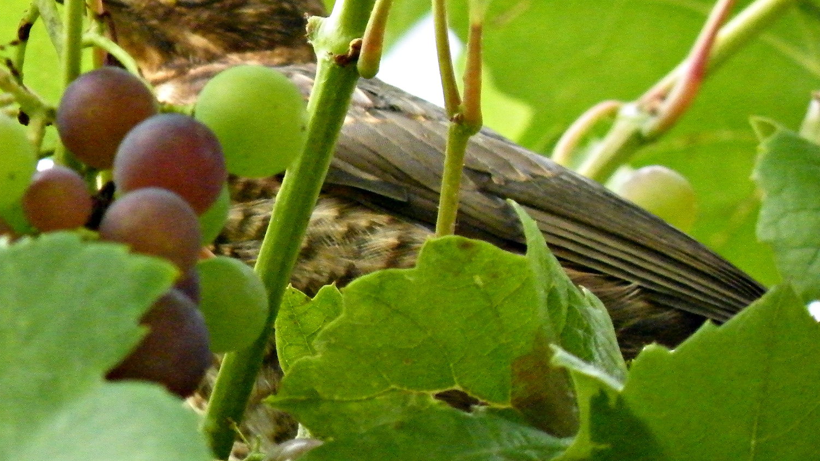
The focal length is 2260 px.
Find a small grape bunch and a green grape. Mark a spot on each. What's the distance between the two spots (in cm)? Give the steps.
Small grape bunch: pixel (50, 199), depth ≈ 31.8 cm
Green grape: pixel (253, 119), depth ≈ 34.1 cm
Offset across the image ≈ 3.1 cm
Depth offset = 34.1 − 31.8 = 2.3 cm
Straight-line distance = √(offset across the image² + depth offset²) = √(3.1² + 2.3²) = 3.9 cm
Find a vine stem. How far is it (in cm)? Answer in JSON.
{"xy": [320, 131], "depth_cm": 39.1}
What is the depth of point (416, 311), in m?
0.370
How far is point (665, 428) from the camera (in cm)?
35.3
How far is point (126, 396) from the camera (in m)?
0.279
